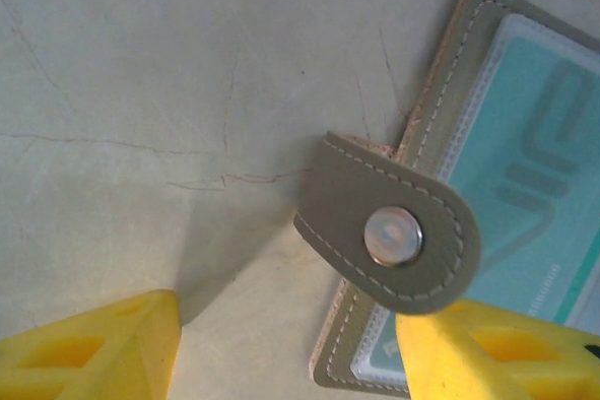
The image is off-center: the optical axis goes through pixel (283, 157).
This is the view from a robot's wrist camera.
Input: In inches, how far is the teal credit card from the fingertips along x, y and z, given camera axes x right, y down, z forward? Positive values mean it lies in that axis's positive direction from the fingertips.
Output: (2.4, -1.4, 0.3)
